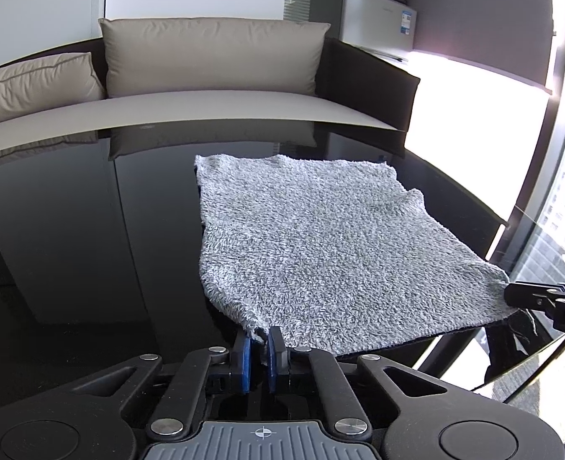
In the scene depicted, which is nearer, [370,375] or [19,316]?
[370,375]

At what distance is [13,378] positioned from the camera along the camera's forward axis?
122 millimetres

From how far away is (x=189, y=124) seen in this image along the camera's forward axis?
56.4 cm

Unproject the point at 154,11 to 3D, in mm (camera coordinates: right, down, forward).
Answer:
(-612, -1125, 1204)

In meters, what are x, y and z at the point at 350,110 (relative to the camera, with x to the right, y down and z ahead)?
(0.257, -0.450, 1.103)

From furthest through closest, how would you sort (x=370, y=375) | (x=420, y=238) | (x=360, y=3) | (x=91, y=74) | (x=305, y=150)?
1. (x=360, y=3)
2. (x=91, y=74)
3. (x=305, y=150)
4. (x=420, y=238)
5. (x=370, y=375)

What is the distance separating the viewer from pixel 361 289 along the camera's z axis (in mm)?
219

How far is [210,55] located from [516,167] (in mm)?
1371

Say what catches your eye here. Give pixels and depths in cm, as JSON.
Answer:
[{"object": "towel", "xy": [317, 244], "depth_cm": 26.1}, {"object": "counter", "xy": [66, 240], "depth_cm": 23.8}]

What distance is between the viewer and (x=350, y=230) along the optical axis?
286 mm

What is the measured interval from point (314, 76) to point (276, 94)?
0.988 ft

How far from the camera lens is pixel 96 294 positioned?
0.193 metres

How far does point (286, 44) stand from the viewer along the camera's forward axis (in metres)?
1.195

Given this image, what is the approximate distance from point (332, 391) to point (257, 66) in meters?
1.352

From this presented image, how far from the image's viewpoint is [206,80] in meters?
1.178

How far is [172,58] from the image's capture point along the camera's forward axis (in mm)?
1090

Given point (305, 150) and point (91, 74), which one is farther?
point (91, 74)

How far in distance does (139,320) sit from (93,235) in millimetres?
119
